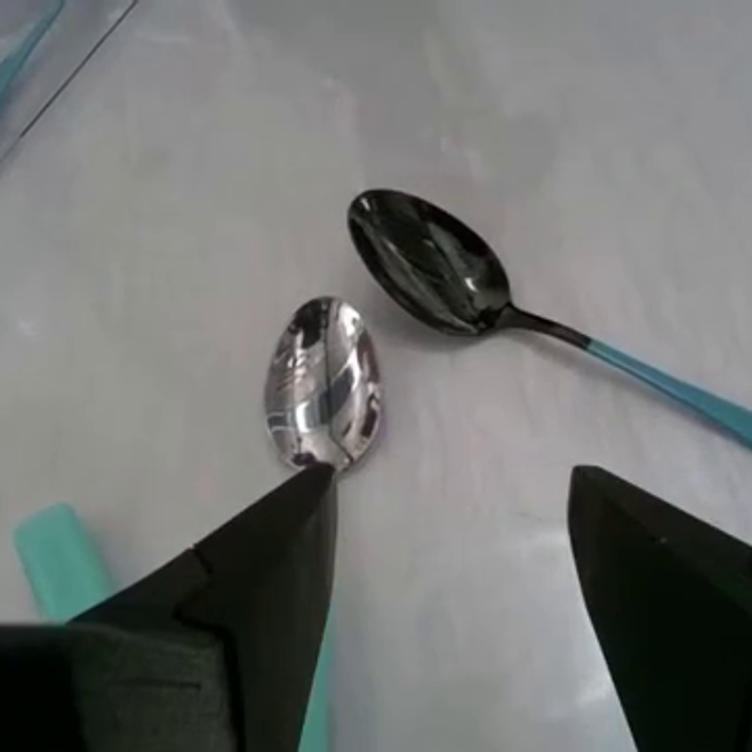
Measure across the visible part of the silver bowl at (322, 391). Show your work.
Real size ≈ 3.6 cm
Opposite edges: (266, 384), (379, 384)
Size in the image = 379 − 266 = 113 px
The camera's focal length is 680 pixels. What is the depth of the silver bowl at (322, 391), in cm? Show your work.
Depth = focal length × real size ÷ size in the image = 680 × 3.6 ÷ 113 = 21.7 cm
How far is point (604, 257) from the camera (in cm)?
25.1
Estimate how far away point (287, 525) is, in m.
0.081
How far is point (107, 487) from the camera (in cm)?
22.1
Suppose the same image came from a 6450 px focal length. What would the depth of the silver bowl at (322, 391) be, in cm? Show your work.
Depth = focal length × real size ÷ size in the image = 6450 × 3.6 ÷ 113 = 205.5 cm
